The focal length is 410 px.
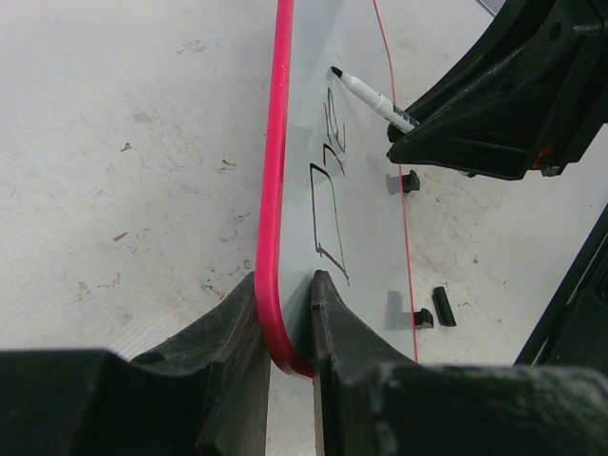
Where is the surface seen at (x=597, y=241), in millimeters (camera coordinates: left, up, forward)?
(-397, -19, 552)

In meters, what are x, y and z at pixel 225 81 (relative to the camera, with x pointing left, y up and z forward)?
(0.088, 0.164, 0.460)

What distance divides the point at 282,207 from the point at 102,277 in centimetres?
26.3

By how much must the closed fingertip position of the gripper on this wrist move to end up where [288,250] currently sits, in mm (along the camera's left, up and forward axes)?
(-1, 12, -23)

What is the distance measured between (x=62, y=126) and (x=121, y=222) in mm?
111

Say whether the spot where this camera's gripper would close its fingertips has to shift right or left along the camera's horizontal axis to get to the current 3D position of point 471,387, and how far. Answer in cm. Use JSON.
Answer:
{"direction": "right", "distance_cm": 1.9}

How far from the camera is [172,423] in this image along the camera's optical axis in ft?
0.161

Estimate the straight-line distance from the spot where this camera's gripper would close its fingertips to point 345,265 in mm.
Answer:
43

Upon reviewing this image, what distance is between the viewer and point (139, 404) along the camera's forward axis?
0.130ft

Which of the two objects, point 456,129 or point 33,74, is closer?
point 456,129

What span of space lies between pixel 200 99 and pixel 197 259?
18.2 cm

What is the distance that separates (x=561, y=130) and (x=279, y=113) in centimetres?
16.6

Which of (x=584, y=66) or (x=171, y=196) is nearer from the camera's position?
(x=584, y=66)

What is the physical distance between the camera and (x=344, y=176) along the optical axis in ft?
0.684

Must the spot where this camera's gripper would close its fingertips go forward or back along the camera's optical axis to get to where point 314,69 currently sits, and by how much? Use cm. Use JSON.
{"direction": "forward", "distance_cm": 4.0}

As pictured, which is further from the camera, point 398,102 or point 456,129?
point 398,102

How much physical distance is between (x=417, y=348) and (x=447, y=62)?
43.3 cm

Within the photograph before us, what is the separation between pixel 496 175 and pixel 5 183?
1.238 ft

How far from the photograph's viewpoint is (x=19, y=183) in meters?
0.343

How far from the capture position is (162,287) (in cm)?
34.5

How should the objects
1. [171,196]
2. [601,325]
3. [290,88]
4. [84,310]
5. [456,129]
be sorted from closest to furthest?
[290,88], [456,129], [84,310], [171,196], [601,325]

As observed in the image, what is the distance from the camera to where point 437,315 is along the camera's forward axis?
0.420 meters

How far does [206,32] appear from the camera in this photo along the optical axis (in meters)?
0.481

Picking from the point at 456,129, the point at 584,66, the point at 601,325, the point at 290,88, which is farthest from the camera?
the point at 601,325

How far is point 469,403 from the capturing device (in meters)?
0.031

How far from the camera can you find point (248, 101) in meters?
0.457

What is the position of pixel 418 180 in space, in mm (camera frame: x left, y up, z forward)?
(-133, 56, 480)
